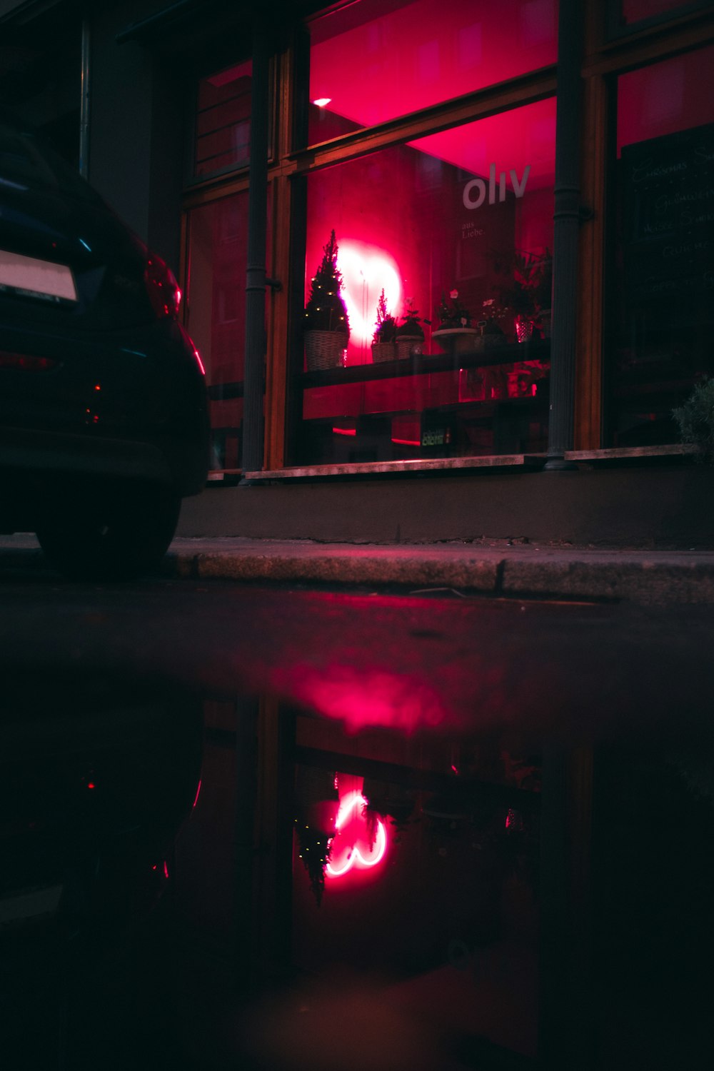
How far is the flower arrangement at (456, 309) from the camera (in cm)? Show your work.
Opposite edges: (453, 289), (453, 328)
Actual size: about 30.5 cm
Apparent size = 328 - 289 = 39 px
Focal length: about 1080 px
Depth = focal length * actual size / apparent size = 1080 * 30.5 / 39 = 844.6 cm
